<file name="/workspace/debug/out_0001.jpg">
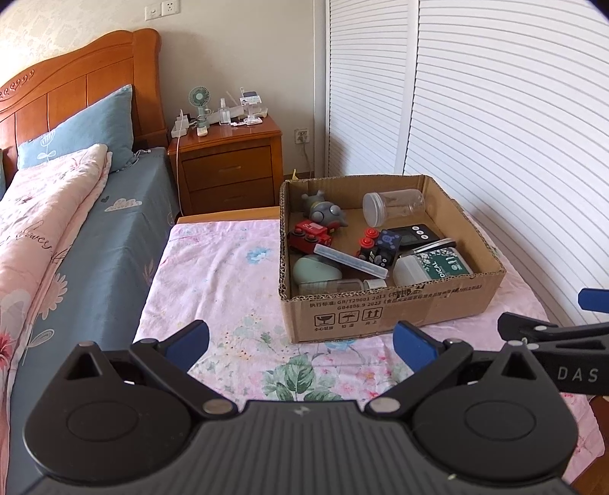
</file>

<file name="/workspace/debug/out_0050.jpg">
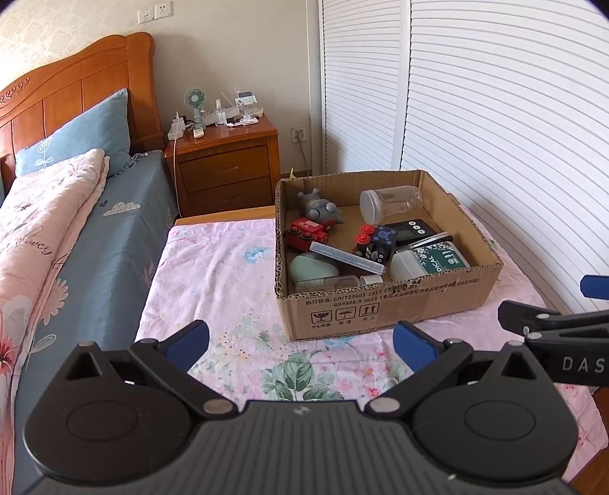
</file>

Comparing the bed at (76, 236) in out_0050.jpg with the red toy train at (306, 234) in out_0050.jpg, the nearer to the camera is the red toy train.
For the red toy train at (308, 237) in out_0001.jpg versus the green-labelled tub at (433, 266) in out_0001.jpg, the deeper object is the red toy train.
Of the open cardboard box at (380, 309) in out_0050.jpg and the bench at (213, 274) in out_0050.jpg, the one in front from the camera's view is the open cardboard box.
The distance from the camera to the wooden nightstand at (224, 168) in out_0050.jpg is 44.2 inches.
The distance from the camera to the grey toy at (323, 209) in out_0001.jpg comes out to 15.8 inches.
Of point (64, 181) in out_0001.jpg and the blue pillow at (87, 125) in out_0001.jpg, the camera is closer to point (64, 181) in out_0001.jpg.
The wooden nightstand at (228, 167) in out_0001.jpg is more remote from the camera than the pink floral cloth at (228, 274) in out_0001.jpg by 28.9 inches.
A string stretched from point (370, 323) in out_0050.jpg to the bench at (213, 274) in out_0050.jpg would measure 8.8 inches.
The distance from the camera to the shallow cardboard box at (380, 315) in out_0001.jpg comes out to 10.9 inches.
